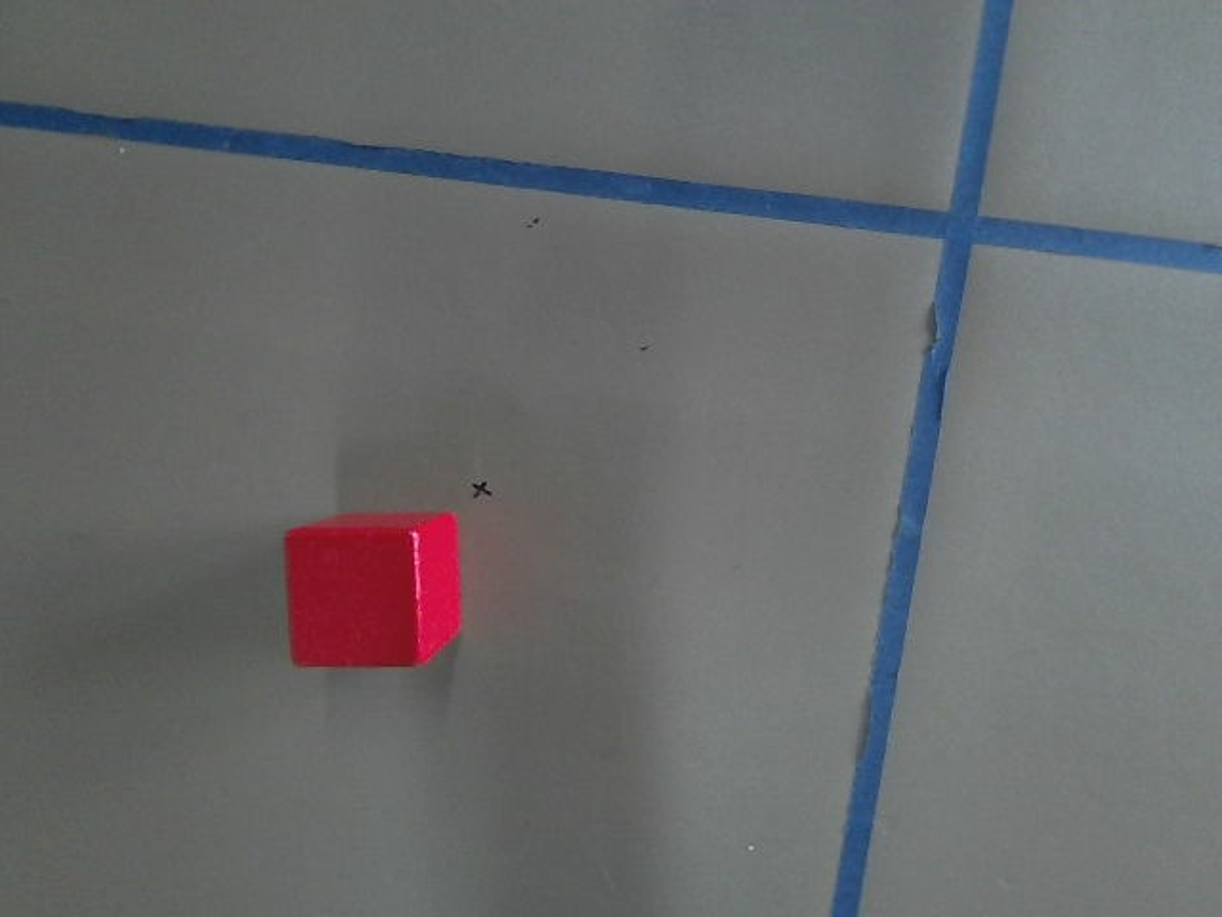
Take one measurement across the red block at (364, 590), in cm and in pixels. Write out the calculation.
Physical span ~ 6.3 cm
Edge pixels: (288, 593), (458, 587)
Span in pixels = sqrt((458 - 288)**2 + (593 - 587)**2) = 170 px
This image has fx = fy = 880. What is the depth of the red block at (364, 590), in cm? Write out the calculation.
Depth = focal length * physical span / span in pixels = 880 * 6.3 / 170 = 32.6 cm
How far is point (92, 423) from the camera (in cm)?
36.8
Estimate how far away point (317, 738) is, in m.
0.36
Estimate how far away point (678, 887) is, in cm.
35.4
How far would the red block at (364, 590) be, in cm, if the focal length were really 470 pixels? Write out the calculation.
Depth = focal length * physical span / span in pixels = 470 * 6.3 / 170 = 17.4 cm
